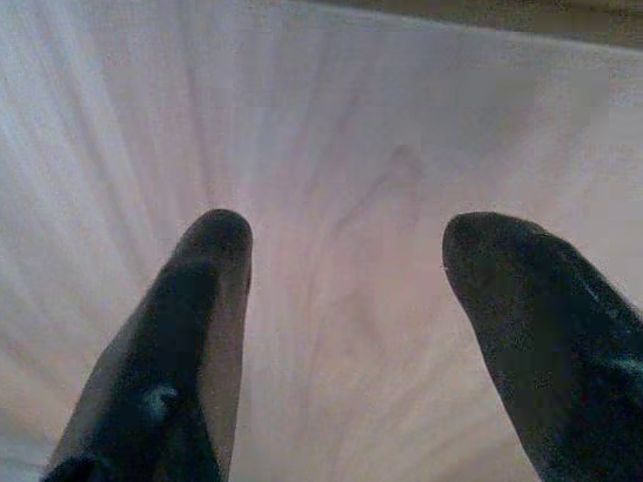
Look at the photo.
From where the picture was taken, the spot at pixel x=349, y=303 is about 0.197 m away.
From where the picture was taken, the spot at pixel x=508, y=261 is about 0.079 m away.
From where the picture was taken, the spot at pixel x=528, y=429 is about 0.074 m away.
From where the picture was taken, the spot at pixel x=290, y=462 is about 0.460 m away.
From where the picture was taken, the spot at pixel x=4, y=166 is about 0.159 m away.
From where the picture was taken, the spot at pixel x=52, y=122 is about 0.138 m away.
